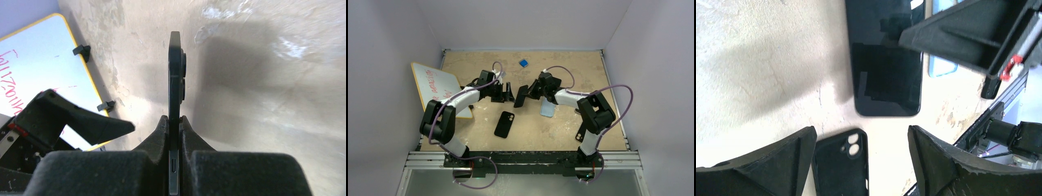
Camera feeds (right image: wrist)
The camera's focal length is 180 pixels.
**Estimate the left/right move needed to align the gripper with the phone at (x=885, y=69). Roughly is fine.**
right by 21mm

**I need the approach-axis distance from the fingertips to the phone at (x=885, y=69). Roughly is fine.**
around 52mm

